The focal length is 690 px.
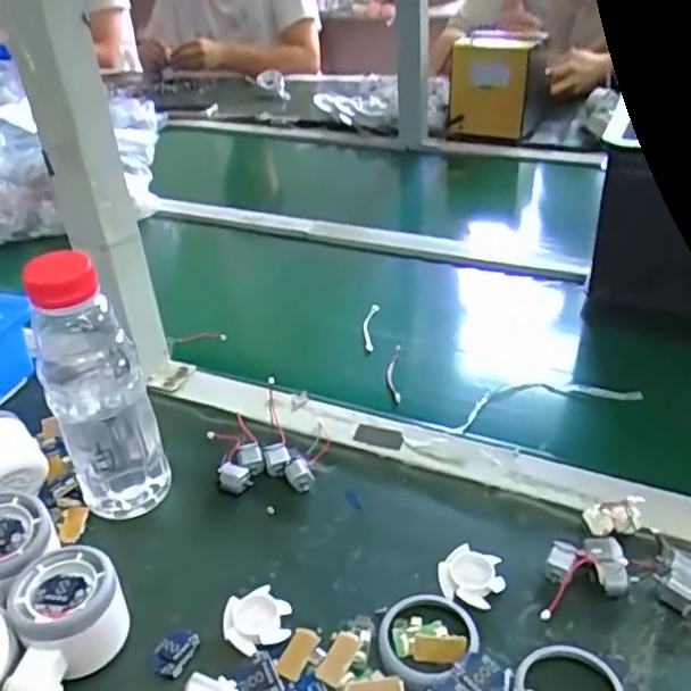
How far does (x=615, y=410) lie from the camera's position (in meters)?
0.711

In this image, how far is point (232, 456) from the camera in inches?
20.80

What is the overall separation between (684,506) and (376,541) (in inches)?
8.44

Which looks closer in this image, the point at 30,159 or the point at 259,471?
the point at 259,471

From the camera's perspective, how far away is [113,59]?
2036 mm

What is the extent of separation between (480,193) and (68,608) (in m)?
0.966

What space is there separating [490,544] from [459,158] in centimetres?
78.4

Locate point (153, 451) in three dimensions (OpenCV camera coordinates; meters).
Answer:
(-0.146, 0.081, 0.526)

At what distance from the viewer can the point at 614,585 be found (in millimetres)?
427

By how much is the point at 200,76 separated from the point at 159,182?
38.5 centimetres

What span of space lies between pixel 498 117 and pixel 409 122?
143 mm

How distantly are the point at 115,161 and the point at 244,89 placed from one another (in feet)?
3.716

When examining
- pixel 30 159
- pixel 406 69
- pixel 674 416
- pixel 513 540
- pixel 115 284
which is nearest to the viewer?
pixel 513 540

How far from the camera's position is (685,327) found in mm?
661

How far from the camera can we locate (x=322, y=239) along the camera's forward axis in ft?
2.968

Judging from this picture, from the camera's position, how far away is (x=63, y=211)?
0.902 meters

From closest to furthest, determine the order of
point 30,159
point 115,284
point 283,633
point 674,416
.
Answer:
point 283,633, point 115,284, point 674,416, point 30,159

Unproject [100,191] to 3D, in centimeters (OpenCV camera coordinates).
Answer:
(-18.8, -11.8, 52.8)

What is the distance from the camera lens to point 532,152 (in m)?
1.091

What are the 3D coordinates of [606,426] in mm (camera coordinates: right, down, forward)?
(271, 84, 715)

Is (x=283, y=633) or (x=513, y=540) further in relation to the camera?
(x=513, y=540)

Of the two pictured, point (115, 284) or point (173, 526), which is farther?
point (115, 284)

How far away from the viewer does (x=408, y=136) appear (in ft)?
3.770
